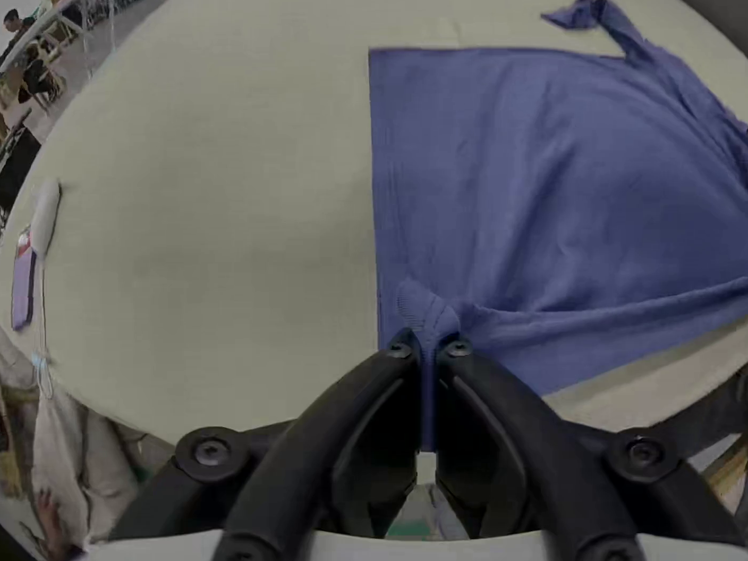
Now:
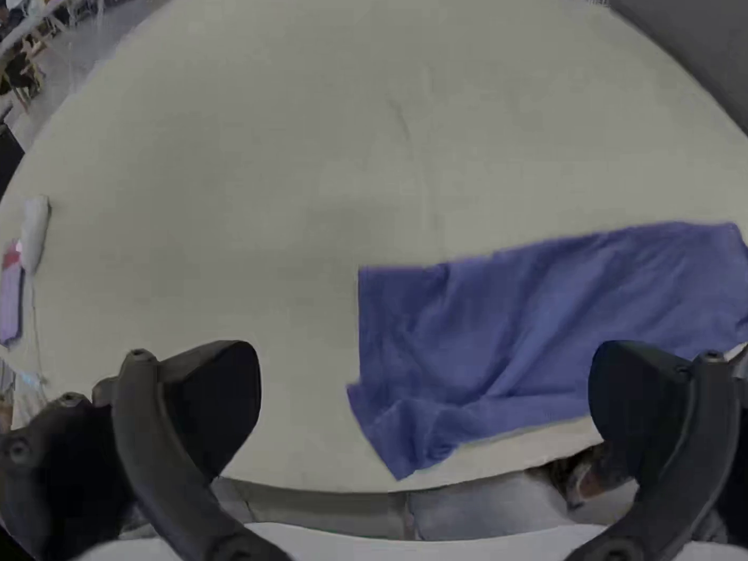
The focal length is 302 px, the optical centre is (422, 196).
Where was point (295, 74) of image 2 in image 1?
[307, 39]
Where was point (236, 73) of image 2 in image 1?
[246, 45]
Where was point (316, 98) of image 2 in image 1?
[329, 59]
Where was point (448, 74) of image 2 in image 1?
[473, 29]
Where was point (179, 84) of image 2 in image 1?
[188, 63]
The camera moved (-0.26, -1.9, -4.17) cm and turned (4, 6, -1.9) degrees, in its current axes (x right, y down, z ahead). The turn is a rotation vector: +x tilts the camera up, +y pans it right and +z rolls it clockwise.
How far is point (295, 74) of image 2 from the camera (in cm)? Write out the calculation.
Same point in image 1: (307, 39)
Lens distortion: too large to triangulate
Depth ~ 43.1 cm
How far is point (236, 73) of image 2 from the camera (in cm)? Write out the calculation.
Same point in image 1: (246, 45)
Lens distortion: too large to triangulate
Depth ~ 42.5 cm
